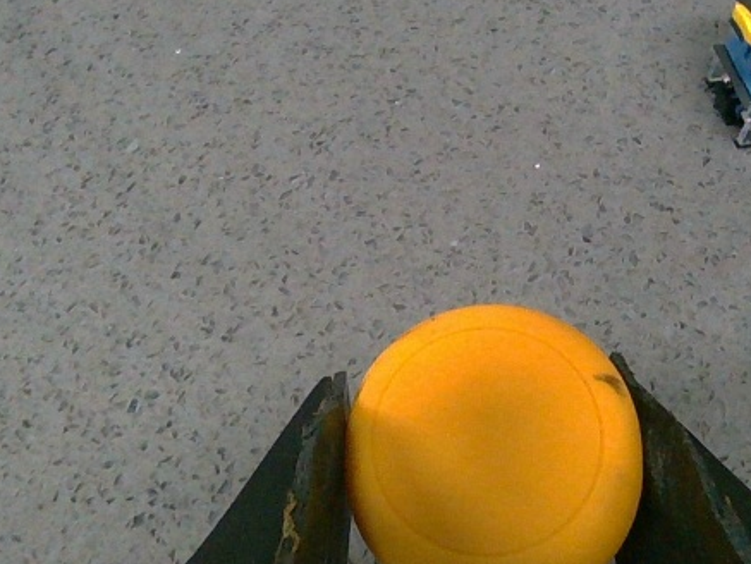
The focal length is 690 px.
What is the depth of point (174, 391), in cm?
17.2
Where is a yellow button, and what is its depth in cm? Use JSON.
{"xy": [495, 453], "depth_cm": 8.1}
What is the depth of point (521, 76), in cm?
22.6
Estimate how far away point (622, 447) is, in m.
0.08
